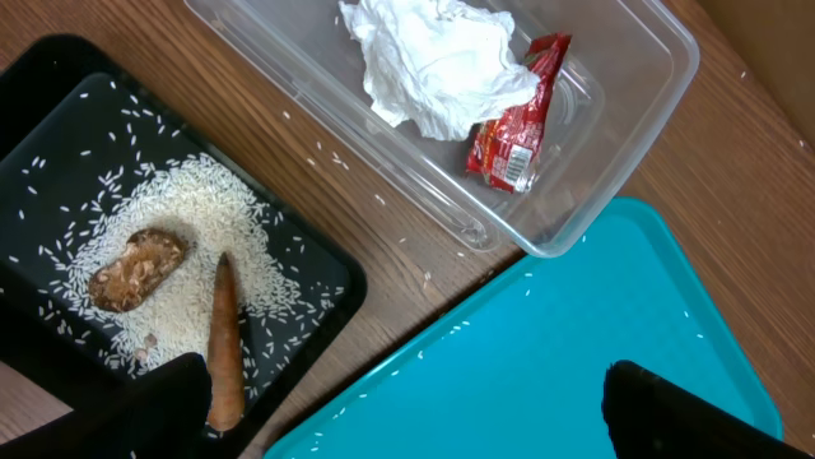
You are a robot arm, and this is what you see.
(1) What's the fingertip-to-target distance if the target is the black tray at (52, 126)?
Solution: 338 millimeters.
